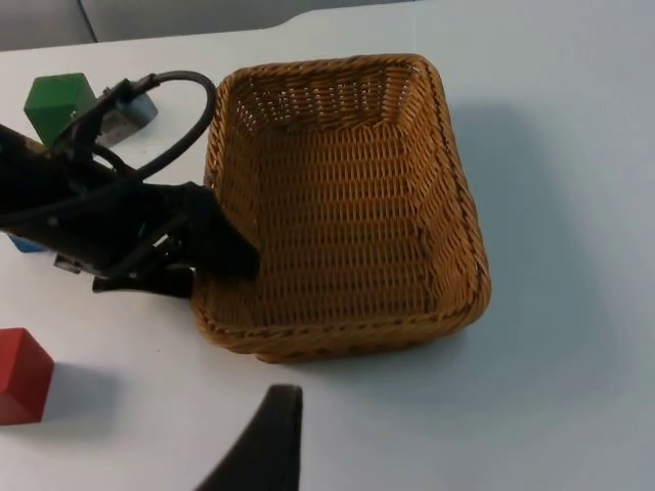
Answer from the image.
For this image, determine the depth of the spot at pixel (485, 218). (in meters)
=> 0.538 meters
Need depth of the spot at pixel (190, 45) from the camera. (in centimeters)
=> 73.3 centimeters
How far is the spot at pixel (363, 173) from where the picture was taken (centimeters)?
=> 57.8 centimeters
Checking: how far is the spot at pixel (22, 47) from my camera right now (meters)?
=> 0.837 meters
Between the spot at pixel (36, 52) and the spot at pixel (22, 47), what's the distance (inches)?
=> 4.5 inches
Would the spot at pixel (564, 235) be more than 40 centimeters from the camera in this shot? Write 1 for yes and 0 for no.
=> 1
